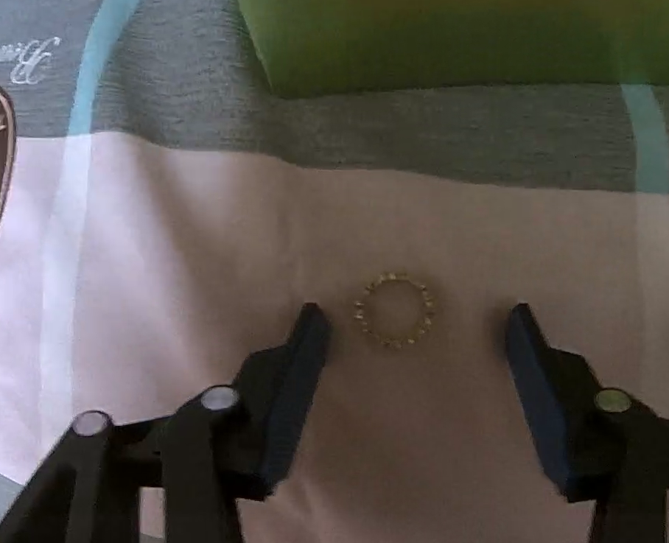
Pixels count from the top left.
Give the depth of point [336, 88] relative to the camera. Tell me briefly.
From the lens, point [336, 88] is about 131 mm away.
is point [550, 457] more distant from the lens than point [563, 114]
No.
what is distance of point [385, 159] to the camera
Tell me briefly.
Measured from the camera, point [385, 159] is 132 mm away.
